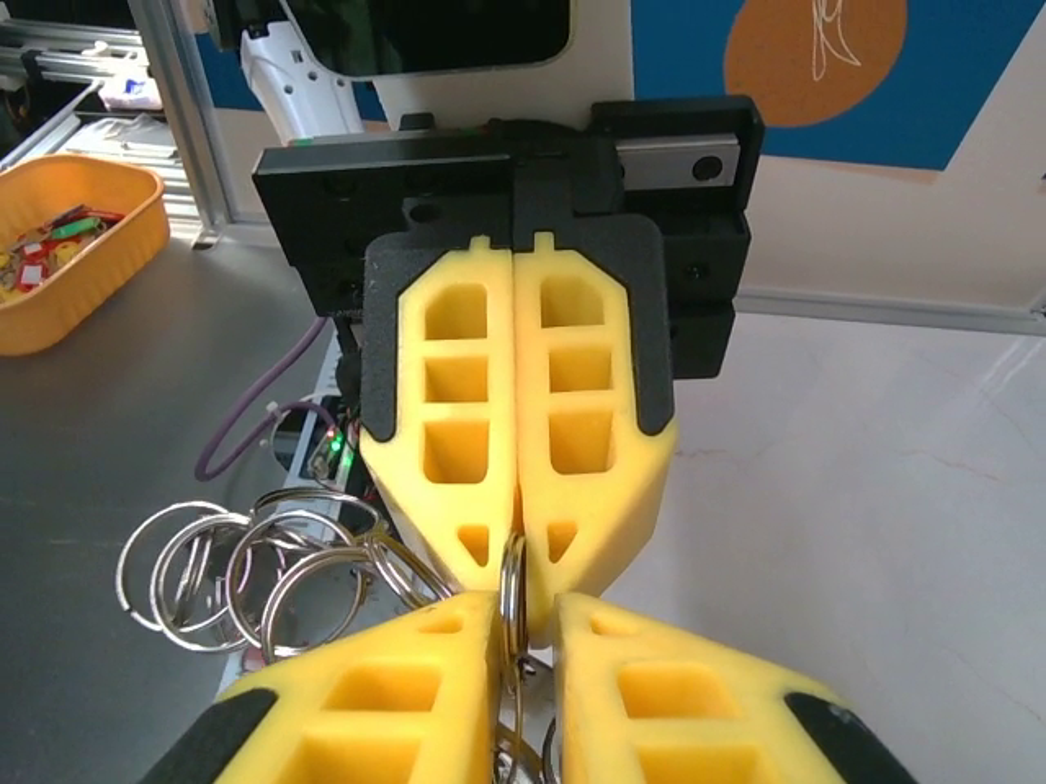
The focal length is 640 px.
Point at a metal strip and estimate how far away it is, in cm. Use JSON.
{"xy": [169, 41], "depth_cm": 59.1}
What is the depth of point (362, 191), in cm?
12.6
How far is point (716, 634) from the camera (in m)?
0.449
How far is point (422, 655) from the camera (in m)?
0.072
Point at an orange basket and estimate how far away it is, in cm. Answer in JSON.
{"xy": [49, 187], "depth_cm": 67.1}
